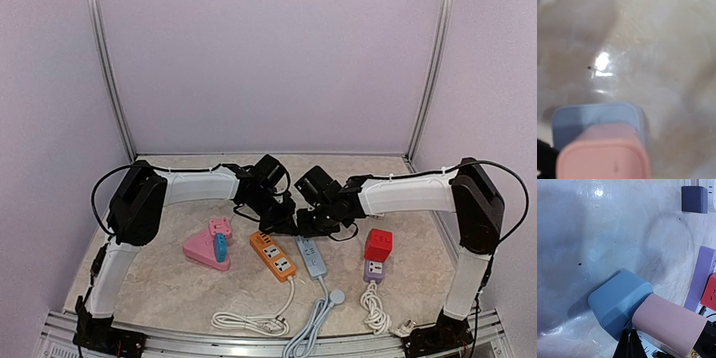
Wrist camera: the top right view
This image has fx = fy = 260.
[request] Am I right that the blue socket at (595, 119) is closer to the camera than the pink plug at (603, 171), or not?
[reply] nope
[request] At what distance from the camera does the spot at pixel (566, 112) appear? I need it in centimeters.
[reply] 11.9
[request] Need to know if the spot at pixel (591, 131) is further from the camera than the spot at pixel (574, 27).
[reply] nope
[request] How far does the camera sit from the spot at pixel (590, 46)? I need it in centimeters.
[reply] 15.0
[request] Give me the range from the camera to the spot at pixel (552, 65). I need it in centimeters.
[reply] 15.1
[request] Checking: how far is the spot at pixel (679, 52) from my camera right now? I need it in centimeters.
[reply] 14.6
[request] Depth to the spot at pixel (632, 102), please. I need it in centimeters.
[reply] 14.7
